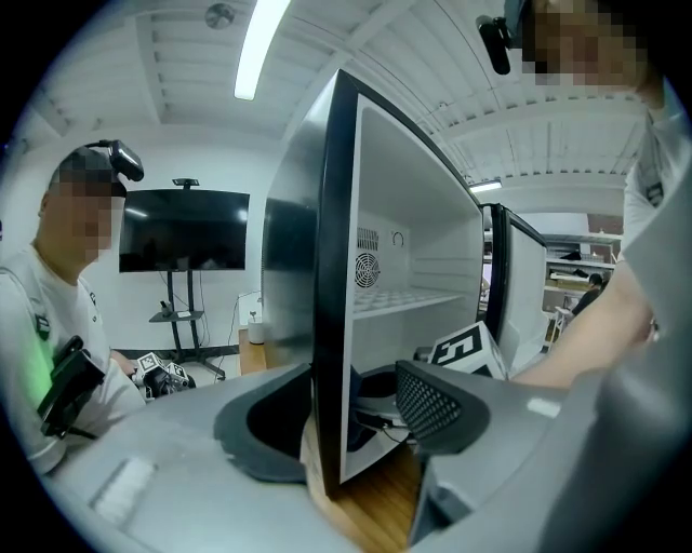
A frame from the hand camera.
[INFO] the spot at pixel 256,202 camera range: 164.7 centimeters
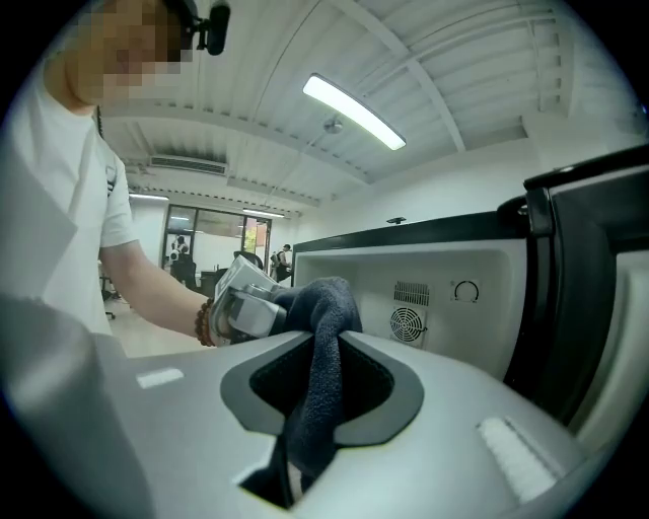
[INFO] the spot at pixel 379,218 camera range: 253.2 centimeters
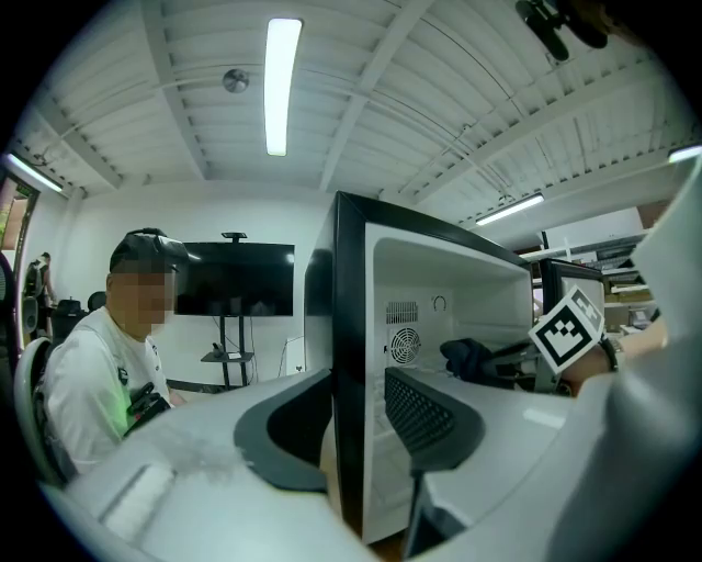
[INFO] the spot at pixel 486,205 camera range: 245.0 centimeters
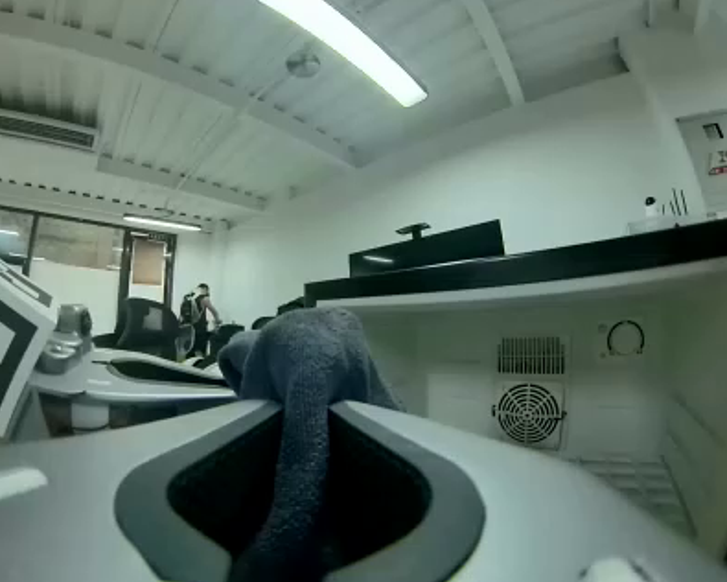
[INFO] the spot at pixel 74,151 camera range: 149.2 centimeters
